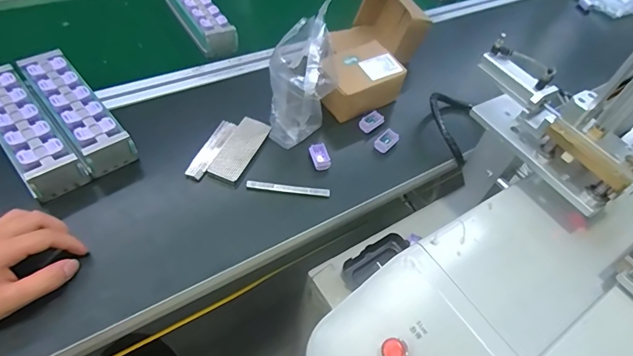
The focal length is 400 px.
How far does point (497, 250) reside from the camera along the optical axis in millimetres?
453

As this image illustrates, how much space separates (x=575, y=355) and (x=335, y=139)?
385 millimetres

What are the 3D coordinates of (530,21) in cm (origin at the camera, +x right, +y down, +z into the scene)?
(53.6, -39.1, 99.0)

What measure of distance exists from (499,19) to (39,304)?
1041 mm

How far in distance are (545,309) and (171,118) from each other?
519 millimetres

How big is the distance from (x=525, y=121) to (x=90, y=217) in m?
0.521

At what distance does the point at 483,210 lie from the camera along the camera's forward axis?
476mm

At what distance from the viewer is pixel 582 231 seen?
471 millimetres

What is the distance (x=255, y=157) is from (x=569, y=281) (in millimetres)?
405

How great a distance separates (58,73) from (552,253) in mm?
647

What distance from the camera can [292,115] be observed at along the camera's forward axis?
1.848 ft

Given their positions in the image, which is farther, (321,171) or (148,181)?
(321,171)

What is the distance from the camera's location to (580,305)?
0.408 metres

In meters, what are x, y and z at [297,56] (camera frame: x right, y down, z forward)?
(-0.023, -0.155, 0.510)

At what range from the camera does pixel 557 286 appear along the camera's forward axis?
42.6cm

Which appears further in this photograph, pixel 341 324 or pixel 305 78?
pixel 305 78

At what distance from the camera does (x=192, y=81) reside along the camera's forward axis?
2.027ft

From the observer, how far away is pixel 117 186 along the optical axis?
48.4cm

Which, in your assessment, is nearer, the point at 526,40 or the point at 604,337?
the point at 604,337

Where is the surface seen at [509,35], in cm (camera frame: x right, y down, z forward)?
(48.3, -35.6, 98.9)

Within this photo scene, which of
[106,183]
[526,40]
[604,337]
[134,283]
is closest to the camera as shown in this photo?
[604,337]

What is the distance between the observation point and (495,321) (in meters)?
0.388

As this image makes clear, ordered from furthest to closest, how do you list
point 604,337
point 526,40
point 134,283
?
1. point 526,40
2. point 134,283
3. point 604,337
